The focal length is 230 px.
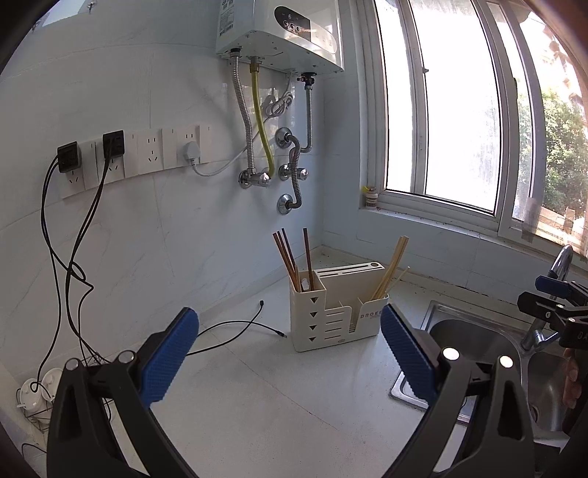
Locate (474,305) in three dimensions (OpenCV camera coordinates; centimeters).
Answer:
(60.4, 19.3, 54.3)

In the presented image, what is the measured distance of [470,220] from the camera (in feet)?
1.841

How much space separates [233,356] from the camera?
0.459 m

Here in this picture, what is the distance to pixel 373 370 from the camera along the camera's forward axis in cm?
40.8

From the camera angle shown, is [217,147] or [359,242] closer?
[217,147]

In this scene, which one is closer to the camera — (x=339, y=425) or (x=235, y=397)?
(x=339, y=425)

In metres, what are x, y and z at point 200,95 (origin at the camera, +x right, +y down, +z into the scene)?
(-0.201, -0.338, 0.392)

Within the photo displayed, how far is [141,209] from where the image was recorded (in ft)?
1.252

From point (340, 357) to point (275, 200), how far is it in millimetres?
468

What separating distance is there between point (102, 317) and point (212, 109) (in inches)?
20.85

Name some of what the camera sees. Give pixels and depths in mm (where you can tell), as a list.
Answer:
- stainless steel sink [477,342]
- pale speckled countertop [257,396]: 363 mm

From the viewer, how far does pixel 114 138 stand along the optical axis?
246 mm

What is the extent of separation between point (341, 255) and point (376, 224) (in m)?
0.197

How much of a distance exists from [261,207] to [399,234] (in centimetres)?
45.9

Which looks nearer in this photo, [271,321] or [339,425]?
[339,425]

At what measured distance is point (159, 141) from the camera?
361 mm

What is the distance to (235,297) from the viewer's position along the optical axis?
633 mm

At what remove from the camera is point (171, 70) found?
12.47 inches
